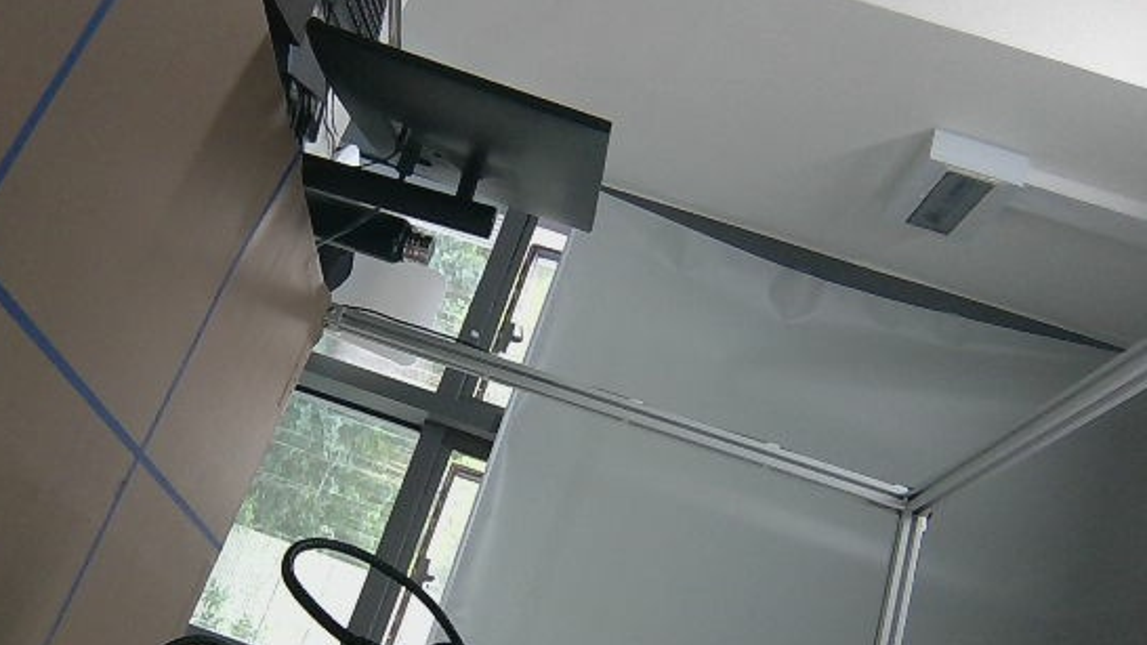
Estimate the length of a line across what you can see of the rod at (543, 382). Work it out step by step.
Actual size ≈ 88.3 cm
Edges: (327, 312), (907, 501)
Size in pixels = sqrt((907 - 327)^2 + (501 - 312)^2) = 610 px
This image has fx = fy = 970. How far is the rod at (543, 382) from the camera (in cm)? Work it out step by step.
Depth = focal length * actual size / size in pixels = 970 * 88.3 / 610 = 140.4 cm
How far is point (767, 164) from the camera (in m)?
2.69
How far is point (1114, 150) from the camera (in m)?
2.24
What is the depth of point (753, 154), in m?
2.68
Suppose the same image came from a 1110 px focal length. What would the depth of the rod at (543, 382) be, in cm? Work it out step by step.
Depth = focal length * actual size / size in pixels = 1110 * 88.3 / 610 = 160.7 cm
